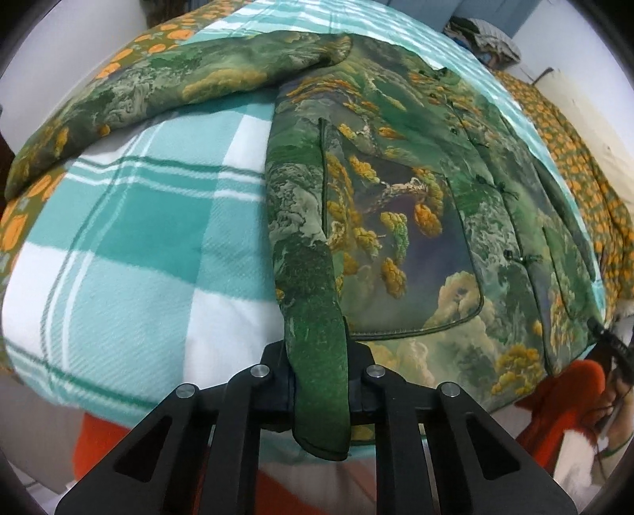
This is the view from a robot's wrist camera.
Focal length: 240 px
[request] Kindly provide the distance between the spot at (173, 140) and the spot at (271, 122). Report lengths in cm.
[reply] ~9 cm.
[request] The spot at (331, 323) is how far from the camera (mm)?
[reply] ~85 mm.
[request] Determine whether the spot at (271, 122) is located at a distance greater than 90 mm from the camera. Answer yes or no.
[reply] Yes.
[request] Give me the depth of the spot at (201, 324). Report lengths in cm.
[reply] ~12 cm.
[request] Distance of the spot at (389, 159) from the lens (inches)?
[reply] ~7 in.
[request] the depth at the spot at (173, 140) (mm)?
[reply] ~163 mm.
